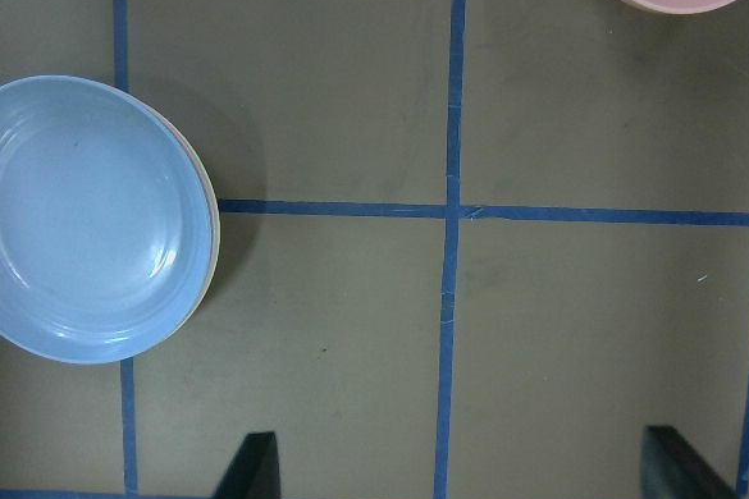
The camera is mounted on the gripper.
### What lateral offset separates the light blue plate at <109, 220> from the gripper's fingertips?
Left 23.7 cm

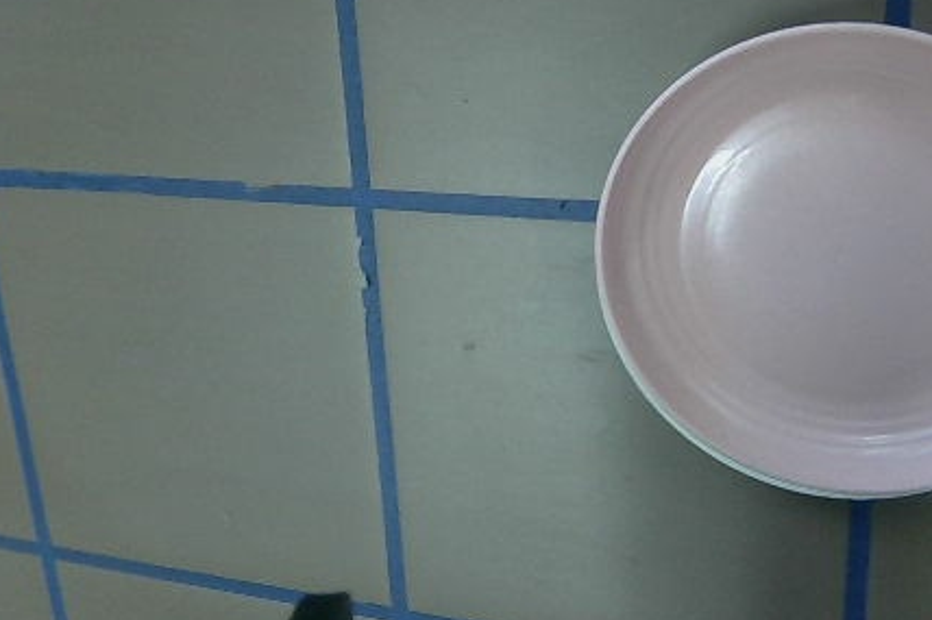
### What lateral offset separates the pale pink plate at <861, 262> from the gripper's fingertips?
Right 10.4 cm

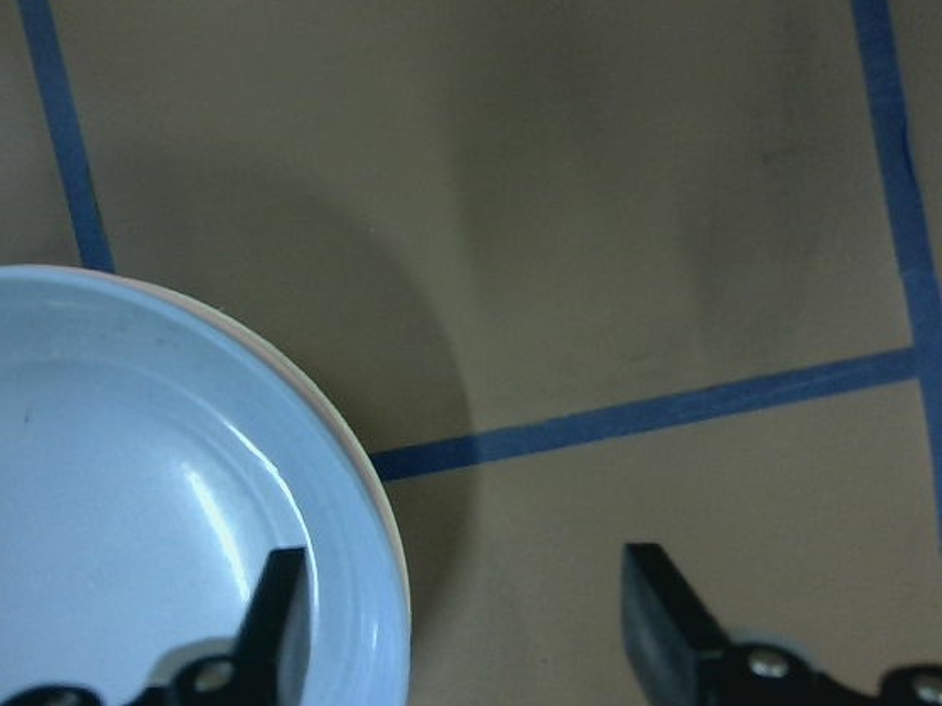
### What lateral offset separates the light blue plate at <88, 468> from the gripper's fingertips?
Left 11.3 cm

